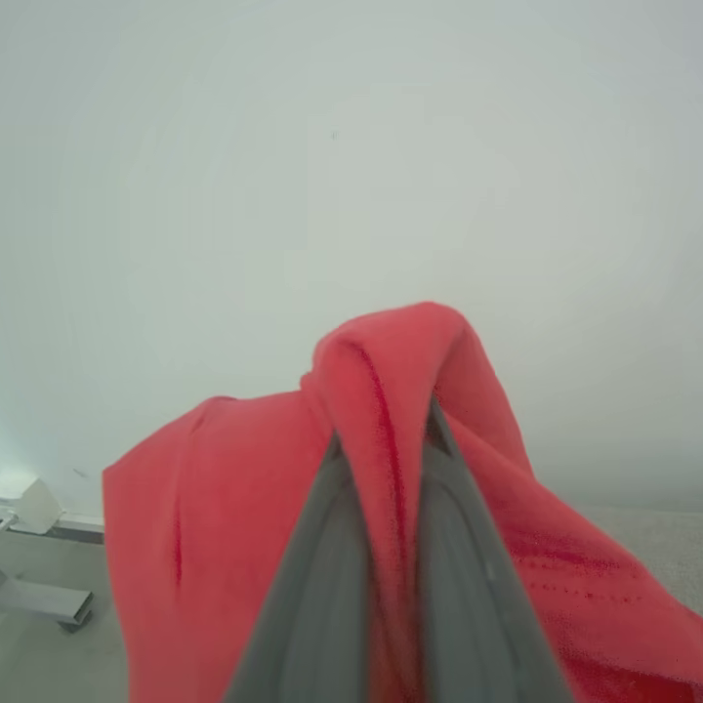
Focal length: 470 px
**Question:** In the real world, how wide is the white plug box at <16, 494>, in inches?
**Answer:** Something like 4.9 inches.

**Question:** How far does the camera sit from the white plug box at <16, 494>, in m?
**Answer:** Its depth is about 0.781 meters.

